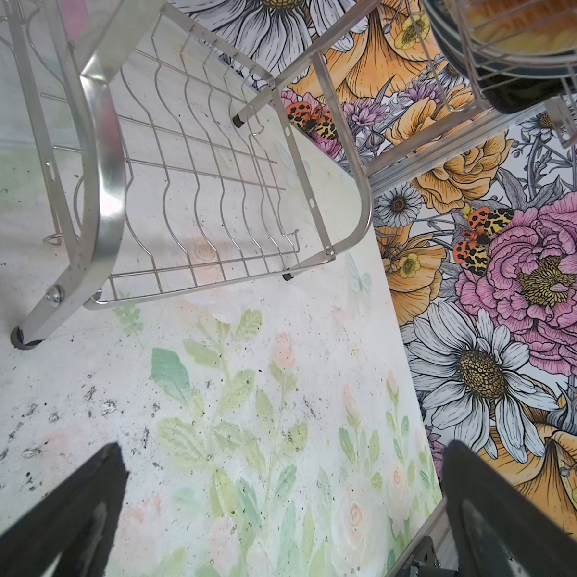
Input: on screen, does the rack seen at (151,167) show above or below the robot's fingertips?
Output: In the image, the rack seen at (151,167) is above the robot's fingertips.
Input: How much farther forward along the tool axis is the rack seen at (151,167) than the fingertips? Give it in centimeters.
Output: Approximately 28.5cm.
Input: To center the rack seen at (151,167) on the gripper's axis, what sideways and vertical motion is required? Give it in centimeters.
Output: Shift 13.4cm left and 3.3cm up.
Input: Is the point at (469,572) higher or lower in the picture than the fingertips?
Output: The point at (469,572) is lower in the picture.
